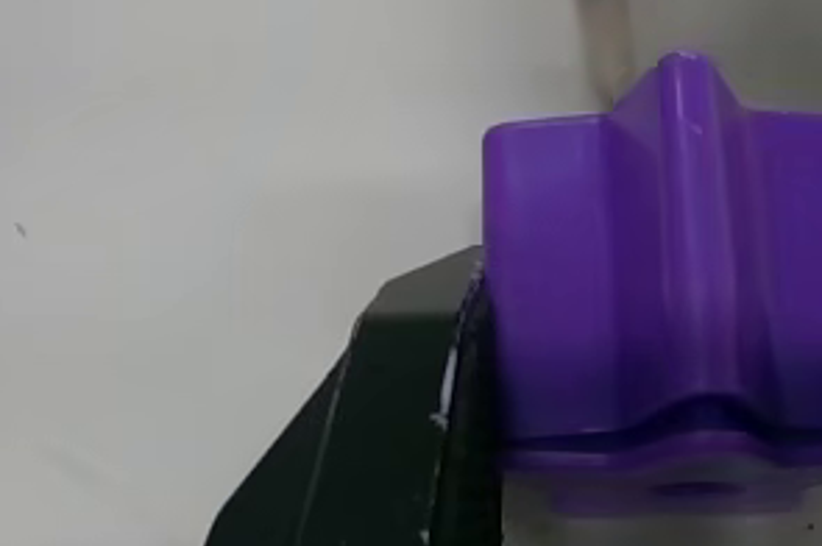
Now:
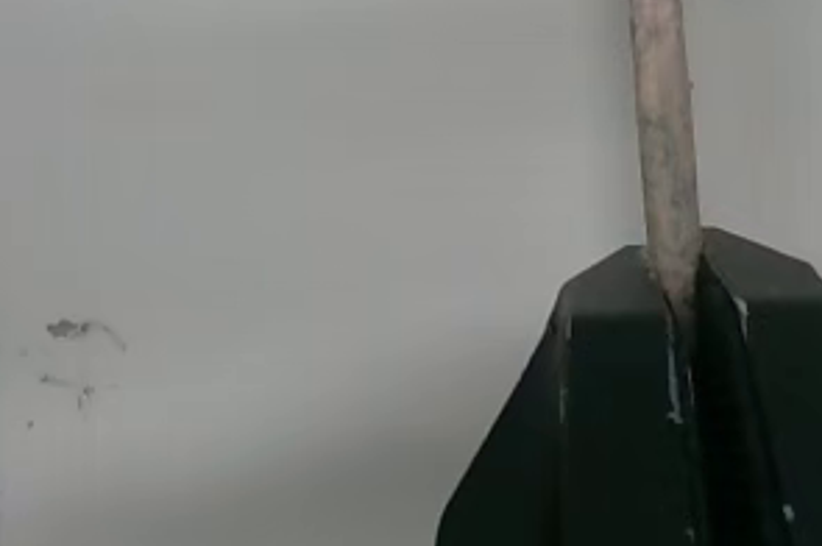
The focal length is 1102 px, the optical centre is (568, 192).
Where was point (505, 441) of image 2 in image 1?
on the gripper
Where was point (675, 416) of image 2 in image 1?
on the gripper
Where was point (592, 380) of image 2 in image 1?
on the gripper
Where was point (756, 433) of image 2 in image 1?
on the gripper
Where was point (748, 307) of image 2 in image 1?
on the gripper
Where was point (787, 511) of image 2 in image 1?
on the gripper
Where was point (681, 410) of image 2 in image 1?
on the gripper
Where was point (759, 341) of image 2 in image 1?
on the gripper
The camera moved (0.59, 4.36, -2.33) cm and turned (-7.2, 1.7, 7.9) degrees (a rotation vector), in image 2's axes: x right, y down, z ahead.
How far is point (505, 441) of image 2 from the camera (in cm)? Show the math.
In image 1: it moves with the camera, so can't triangulate
Depth ≈ 7.2 cm
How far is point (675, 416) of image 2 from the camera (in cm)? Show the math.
In image 1: it moves with the camera, so can't triangulate
Depth ≈ 6.8 cm
